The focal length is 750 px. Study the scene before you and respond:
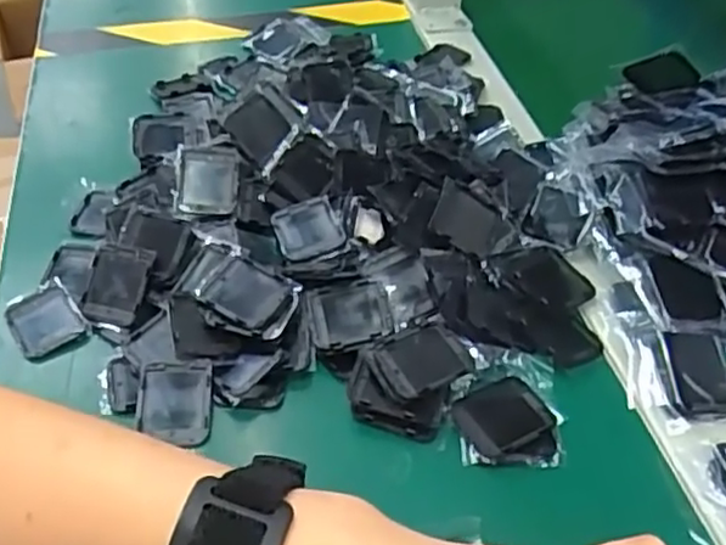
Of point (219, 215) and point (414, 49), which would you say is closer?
point (219, 215)

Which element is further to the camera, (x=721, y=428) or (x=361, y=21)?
(x=361, y=21)

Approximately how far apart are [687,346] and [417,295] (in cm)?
12.8

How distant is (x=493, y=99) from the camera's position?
522 millimetres

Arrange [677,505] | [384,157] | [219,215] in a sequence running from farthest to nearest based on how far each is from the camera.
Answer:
[384,157] → [219,215] → [677,505]

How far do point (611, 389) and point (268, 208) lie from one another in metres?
0.20

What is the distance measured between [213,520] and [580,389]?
0.19 m

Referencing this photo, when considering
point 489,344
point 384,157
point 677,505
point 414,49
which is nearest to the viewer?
point 677,505

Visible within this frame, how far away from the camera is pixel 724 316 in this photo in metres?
0.38

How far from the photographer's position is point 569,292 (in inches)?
15.55

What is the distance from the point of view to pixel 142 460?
0.848 feet

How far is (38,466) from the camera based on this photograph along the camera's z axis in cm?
25.4

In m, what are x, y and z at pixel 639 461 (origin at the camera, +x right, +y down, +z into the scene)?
(0.119, 0.081, 0.332)

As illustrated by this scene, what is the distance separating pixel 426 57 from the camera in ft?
1.87

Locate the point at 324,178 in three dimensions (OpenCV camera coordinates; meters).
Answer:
(-0.023, -0.055, 0.435)

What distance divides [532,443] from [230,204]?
7.92 inches

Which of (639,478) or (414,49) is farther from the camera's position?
(414,49)

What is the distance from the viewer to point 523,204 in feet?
1.46

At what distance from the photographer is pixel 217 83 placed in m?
0.54

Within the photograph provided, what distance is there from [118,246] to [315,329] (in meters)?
0.12

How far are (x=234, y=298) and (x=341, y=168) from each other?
10.9 cm

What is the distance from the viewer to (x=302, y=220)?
1.353 ft

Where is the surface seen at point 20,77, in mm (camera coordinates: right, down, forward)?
(-677, -385, 1449)
